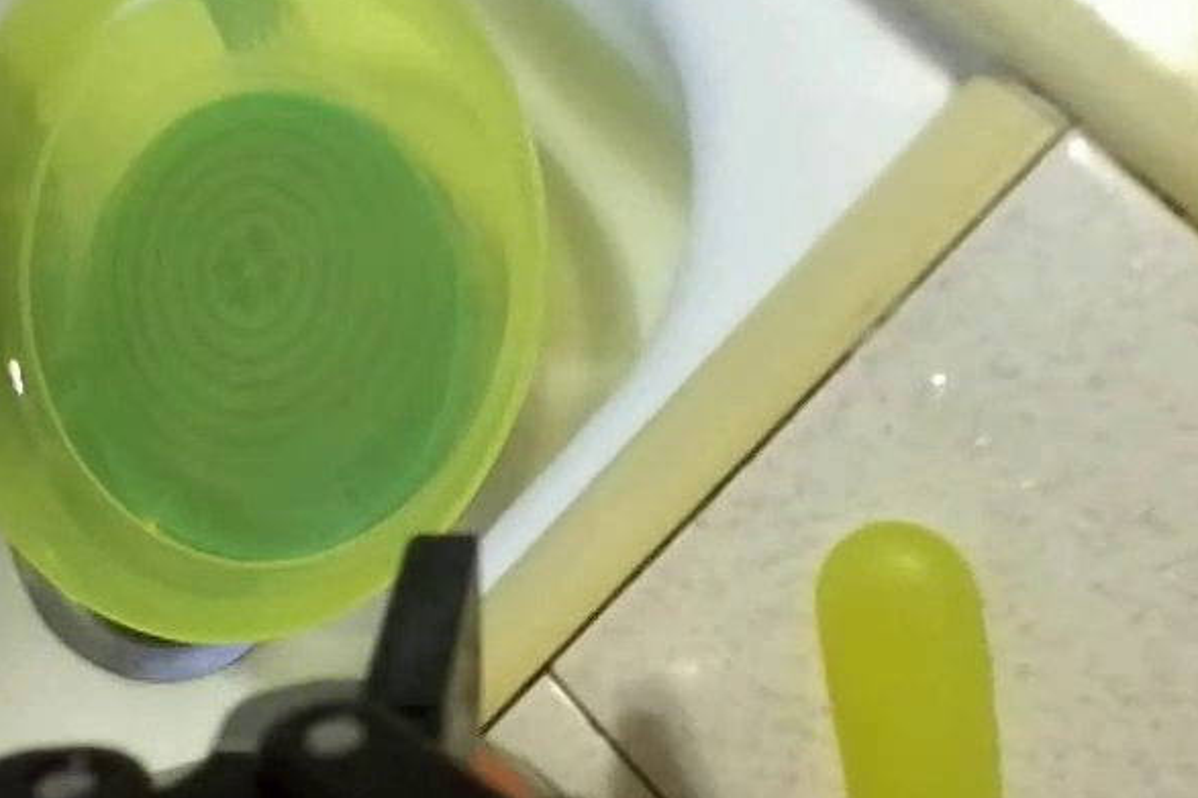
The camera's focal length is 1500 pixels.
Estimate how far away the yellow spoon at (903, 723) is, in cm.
19.9
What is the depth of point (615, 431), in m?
0.242
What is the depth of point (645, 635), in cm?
21.9
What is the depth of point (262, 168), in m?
0.390
